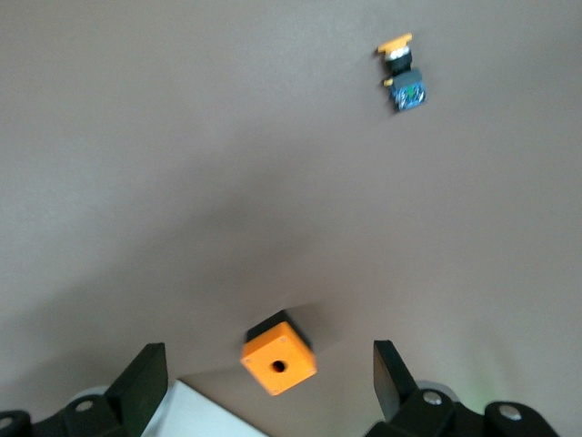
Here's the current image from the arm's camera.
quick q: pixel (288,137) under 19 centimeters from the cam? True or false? false
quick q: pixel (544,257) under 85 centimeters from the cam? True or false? true
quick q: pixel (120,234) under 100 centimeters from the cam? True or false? true
